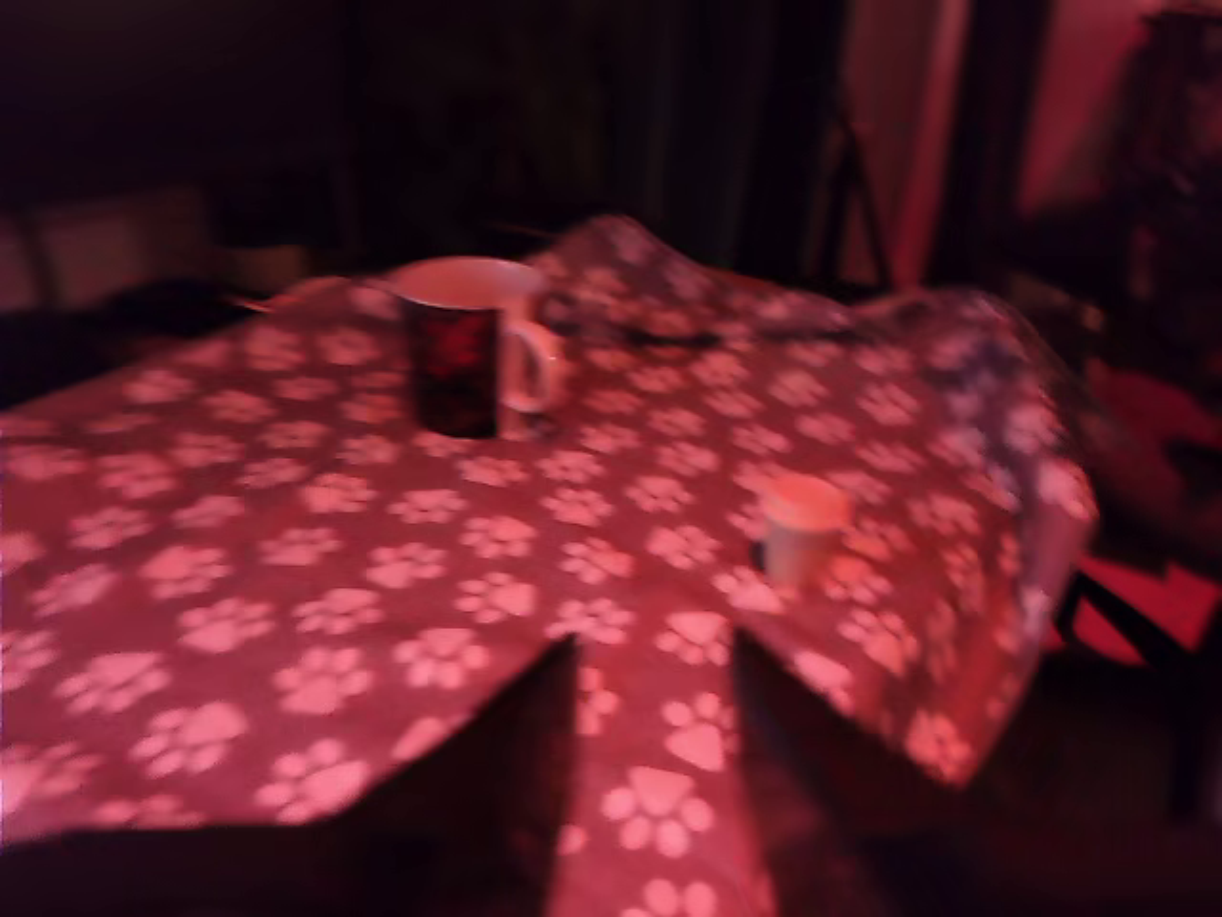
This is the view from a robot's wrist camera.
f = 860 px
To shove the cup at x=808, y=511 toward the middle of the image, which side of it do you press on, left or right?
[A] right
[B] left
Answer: [A]
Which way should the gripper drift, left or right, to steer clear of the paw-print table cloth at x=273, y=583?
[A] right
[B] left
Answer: [A]
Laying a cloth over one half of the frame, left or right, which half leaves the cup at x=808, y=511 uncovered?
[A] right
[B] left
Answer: [B]
